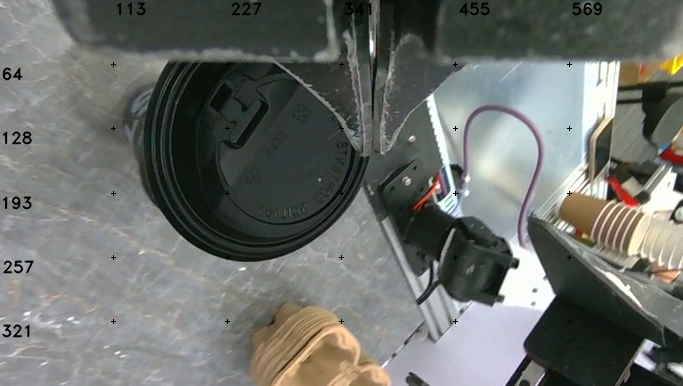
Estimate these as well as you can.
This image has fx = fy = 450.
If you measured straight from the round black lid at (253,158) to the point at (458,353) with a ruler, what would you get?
73.7 cm
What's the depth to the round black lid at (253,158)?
16.2 cm
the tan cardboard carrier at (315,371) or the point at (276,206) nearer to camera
the point at (276,206)
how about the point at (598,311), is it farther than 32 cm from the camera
no
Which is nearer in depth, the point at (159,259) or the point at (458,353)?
the point at (159,259)
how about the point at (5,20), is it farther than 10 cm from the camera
yes
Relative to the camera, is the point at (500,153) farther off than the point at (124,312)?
yes
